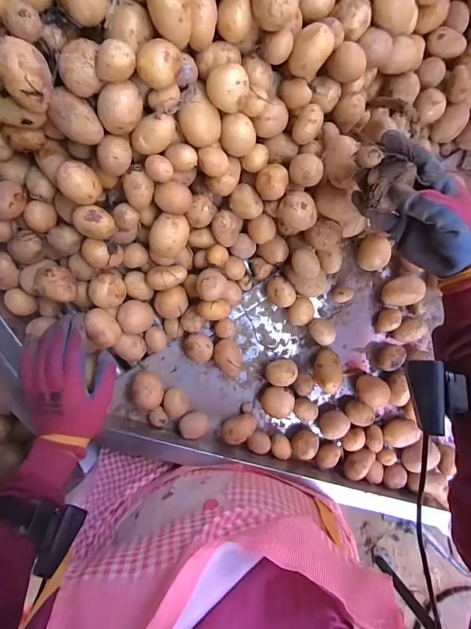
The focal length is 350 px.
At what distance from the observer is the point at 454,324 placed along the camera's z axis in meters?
0.34

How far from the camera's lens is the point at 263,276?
50.1cm

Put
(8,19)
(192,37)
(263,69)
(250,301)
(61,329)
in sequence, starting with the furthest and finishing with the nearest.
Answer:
(250,301), (61,329), (263,69), (192,37), (8,19)

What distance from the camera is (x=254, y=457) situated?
50.8 cm

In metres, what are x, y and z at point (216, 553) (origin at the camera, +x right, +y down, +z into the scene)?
(-0.013, 0.160, 0.232)

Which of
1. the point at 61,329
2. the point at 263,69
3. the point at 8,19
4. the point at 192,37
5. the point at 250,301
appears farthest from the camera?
the point at 250,301

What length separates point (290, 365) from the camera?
19.36 inches

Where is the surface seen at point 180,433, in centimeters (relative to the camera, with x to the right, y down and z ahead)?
(-7.9, 17.0, 49.6)

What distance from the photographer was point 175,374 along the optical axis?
517mm

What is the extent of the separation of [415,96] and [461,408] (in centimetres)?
40.4

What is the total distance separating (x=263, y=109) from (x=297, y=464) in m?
0.48

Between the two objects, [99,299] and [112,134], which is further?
[99,299]

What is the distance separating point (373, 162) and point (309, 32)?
0.497 feet

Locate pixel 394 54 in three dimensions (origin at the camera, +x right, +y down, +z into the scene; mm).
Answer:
(202, -329, 438)

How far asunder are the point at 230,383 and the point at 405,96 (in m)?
0.46

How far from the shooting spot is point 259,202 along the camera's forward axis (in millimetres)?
448

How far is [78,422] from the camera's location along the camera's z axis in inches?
16.65

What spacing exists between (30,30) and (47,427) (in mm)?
410

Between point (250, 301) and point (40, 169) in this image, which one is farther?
point (250, 301)

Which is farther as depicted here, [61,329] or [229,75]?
[61,329]

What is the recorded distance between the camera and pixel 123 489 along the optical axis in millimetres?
476

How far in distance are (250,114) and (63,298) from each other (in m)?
0.31

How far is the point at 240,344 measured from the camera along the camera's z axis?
1.698 feet
